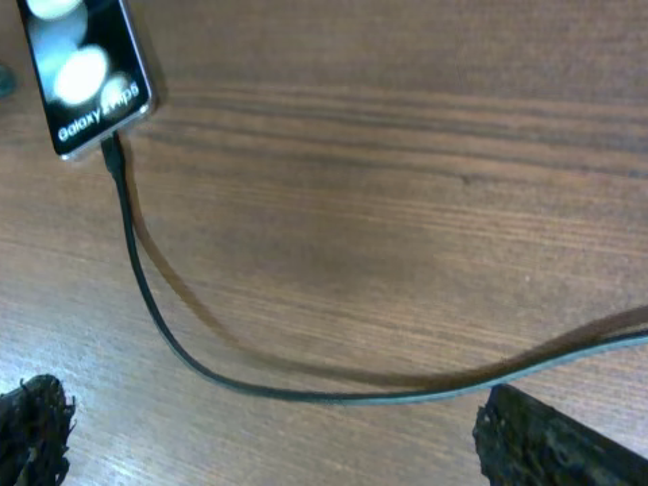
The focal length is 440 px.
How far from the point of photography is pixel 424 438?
18.3cm

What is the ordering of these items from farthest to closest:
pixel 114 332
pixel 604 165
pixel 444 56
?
1. pixel 114 332
2. pixel 444 56
3. pixel 604 165

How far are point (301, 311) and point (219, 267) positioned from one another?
0.048 meters

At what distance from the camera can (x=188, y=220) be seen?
22.3cm

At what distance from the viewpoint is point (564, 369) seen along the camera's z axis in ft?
0.572

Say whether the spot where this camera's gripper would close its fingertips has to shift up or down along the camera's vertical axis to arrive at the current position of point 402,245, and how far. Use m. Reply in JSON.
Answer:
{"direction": "up", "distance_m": 0.034}

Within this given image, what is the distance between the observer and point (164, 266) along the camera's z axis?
0.223 meters

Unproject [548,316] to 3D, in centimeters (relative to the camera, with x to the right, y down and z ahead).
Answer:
(8.6, 2.8, 17.8)

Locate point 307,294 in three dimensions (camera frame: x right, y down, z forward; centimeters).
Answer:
(-0.8, 2.4, 20.2)

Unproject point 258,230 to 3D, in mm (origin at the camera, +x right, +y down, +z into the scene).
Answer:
(-32, -6, 212)

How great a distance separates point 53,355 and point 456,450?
0.214m

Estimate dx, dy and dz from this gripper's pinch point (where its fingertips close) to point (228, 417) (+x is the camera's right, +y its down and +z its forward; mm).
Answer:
(-35, 48, 109)

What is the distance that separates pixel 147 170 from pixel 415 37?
0.152 m

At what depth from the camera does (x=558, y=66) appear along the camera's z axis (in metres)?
0.189

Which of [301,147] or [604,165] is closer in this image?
[604,165]

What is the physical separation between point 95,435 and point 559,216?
24.4 cm

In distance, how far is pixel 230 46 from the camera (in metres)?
0.231

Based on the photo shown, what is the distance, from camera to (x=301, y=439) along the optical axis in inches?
7.64

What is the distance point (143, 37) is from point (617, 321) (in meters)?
0.272

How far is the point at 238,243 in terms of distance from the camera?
21.4 cm

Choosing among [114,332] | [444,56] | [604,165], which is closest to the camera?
[604,165]

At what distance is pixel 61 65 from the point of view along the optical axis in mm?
251

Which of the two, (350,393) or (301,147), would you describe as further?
(301,147)

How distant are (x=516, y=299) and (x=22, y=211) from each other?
0.276m

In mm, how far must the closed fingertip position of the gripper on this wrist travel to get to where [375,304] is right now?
105

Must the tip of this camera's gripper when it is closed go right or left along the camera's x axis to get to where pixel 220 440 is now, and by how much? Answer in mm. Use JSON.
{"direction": "left", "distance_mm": 39}

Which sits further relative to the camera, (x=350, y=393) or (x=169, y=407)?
(x=169, y=407)
